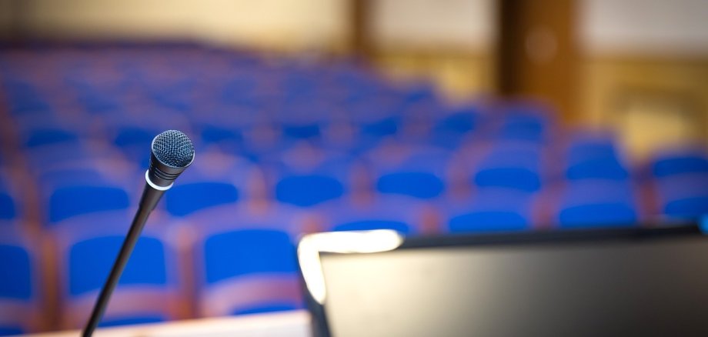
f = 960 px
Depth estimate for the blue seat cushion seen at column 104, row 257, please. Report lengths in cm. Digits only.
408.0
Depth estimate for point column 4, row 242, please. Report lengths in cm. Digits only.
393.1
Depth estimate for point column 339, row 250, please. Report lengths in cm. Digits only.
245.0
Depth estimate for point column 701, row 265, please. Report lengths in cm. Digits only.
252.9
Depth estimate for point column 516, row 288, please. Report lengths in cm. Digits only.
245.3
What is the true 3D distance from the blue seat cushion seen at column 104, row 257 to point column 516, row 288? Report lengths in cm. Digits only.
219.4
